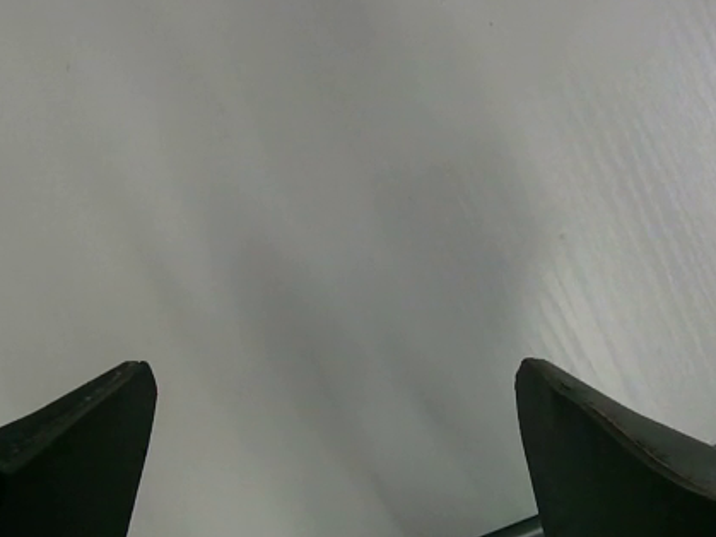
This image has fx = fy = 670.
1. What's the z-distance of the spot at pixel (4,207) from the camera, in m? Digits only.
0.299
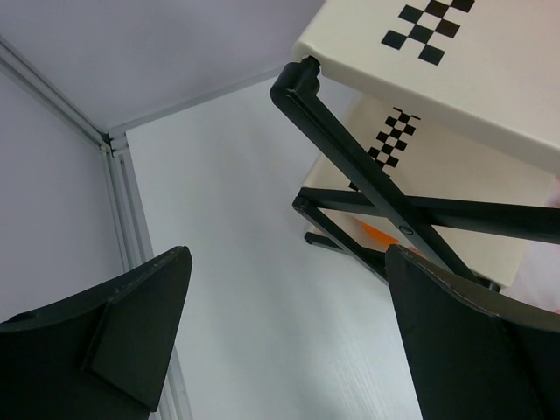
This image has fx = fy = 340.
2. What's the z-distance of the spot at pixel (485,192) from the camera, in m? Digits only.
0.379
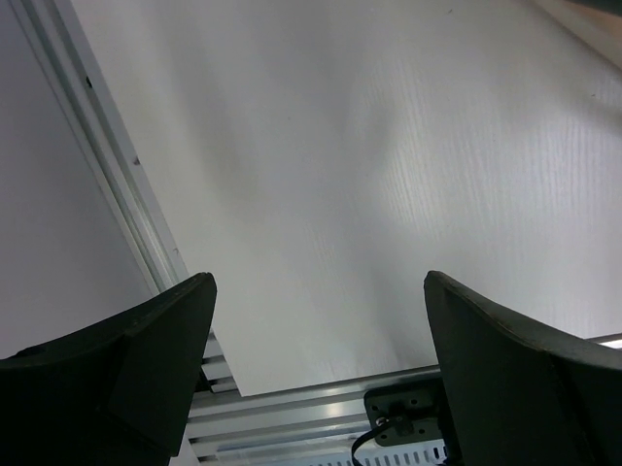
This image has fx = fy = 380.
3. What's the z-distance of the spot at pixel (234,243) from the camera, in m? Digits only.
0.346
